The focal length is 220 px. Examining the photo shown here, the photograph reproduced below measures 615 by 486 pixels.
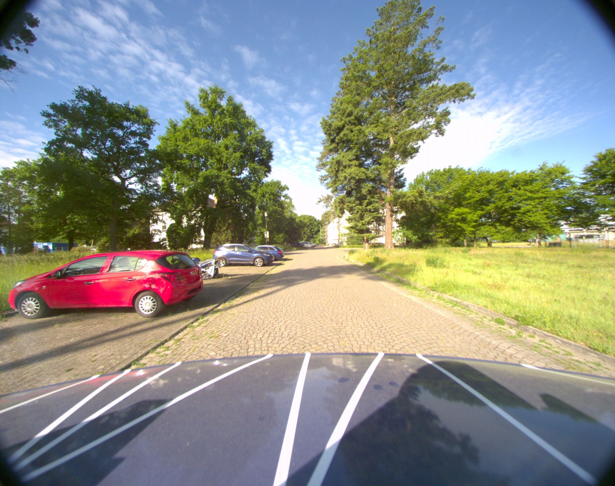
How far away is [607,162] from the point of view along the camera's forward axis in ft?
61.7

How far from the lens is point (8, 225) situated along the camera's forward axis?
3126cm

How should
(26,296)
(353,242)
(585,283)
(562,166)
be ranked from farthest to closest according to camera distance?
(353,242)
(562,166)
(585,283)
(26,296)

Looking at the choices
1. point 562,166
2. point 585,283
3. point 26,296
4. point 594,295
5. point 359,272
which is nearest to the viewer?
point 26,296

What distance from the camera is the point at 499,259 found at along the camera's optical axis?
14585mm

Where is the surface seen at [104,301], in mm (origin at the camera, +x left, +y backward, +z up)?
(4377, -4622, -1209)

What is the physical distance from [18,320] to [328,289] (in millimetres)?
7584

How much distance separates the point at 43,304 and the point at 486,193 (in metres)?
36.6

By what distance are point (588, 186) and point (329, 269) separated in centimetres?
2628

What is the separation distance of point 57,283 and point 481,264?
17135 millimetres

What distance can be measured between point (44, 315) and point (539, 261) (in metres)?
20.9

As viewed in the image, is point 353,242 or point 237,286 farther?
point 353,242

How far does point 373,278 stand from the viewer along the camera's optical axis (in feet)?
33.6

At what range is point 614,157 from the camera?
63.9 feet

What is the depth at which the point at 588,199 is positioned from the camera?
19903mm

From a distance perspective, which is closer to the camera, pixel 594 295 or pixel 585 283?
pixel 594 295

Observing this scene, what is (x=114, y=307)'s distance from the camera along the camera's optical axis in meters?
4.65

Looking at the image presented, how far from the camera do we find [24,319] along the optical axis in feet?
15.1

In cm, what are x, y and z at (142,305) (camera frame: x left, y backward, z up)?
(357, -464, -129)

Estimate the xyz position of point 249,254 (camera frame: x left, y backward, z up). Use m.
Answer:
(4.10, -14.96, -0.64)

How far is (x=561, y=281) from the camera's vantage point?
765 centimetres

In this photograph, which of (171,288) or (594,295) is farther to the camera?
(594,295)

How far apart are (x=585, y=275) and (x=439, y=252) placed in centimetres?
1140
